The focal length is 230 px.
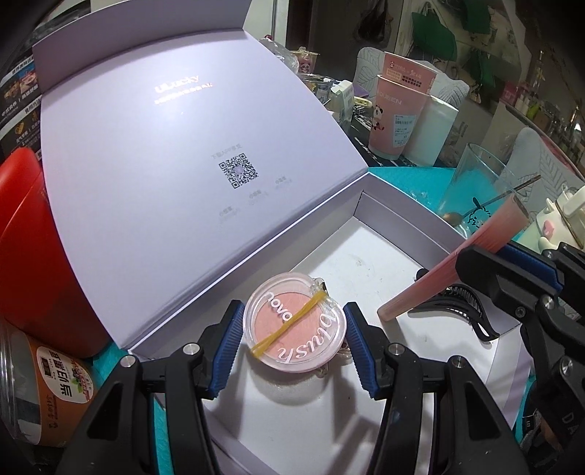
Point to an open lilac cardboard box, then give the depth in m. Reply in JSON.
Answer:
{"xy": [399, 223], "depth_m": 0.189}

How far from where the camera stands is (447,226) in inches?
6.11

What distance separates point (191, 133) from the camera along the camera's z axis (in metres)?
0.12

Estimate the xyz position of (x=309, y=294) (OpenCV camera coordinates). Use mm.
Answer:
(10, 25, 118)

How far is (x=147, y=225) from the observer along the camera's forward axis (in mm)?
97

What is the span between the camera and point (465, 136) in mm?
1400

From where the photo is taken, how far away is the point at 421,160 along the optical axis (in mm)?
327

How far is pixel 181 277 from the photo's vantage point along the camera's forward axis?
10.1 cm

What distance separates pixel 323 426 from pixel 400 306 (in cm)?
9.7

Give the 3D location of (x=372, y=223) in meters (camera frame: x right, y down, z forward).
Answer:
(0.080, -0.024, 0.212)

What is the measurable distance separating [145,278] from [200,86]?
0.14m

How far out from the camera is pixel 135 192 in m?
0.10

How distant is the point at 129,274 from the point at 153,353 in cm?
4.7

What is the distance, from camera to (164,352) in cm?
10.6

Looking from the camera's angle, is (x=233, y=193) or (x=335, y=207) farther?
(x=335, y=207)

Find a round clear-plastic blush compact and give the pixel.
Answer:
(294,327)

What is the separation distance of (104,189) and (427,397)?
256mm

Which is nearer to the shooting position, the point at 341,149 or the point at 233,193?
the point at 233,193
